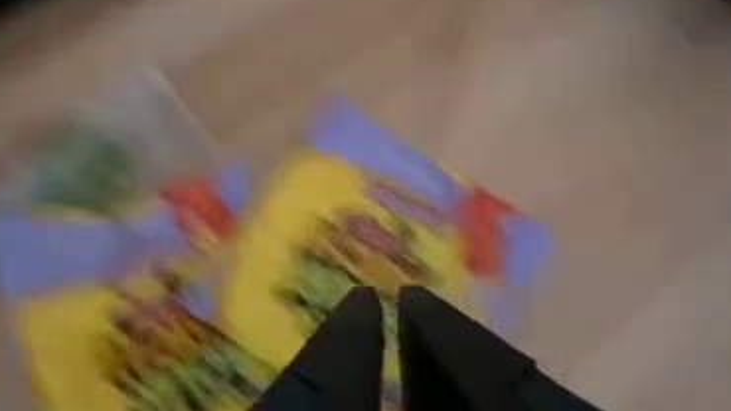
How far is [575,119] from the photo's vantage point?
20.8 centimetres

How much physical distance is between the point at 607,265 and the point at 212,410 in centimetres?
12.2

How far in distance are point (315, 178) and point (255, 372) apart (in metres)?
0.055

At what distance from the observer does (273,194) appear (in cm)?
17.5

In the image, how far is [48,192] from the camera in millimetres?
170

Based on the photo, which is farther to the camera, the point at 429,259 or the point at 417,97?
the point at 417,97

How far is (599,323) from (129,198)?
13.9 centimetres

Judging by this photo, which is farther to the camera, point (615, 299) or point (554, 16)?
point (554, 16)

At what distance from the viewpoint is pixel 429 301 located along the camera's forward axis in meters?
0.098

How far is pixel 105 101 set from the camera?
18.0cm

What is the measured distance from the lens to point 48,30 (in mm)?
182

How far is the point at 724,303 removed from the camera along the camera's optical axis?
0.201 meters

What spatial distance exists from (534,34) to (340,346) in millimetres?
163

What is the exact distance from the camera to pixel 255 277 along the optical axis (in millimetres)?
164

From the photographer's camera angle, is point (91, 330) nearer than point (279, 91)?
Yes

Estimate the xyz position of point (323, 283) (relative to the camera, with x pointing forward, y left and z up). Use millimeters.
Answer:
(168, 11, -21)

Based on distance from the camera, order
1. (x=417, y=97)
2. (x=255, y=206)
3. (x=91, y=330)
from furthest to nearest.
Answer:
1. (x=417, y=97)
2. (x=255, y=206)
3. (x=91, y=330)

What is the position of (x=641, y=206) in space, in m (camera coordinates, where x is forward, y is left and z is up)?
(0.204, -0.085, 0.000)

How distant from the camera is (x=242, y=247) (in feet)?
0.548

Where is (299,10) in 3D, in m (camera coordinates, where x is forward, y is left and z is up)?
(0.200, 0.021, 0.061)

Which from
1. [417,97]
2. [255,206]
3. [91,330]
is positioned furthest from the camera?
[417,97]

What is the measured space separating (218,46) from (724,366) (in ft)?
0.583
